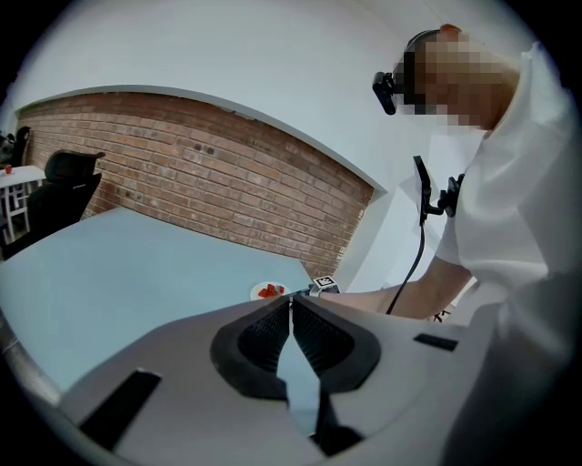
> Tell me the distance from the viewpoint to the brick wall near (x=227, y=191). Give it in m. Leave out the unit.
0.665
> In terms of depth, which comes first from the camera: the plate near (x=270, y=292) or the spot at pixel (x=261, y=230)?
plate near (x=270, y=292)
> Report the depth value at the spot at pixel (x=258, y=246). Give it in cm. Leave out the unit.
81.4
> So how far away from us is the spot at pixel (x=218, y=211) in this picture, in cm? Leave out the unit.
68.4
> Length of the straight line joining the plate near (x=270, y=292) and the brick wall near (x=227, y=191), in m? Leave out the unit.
0.537
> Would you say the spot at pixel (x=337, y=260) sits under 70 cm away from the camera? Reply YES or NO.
NO
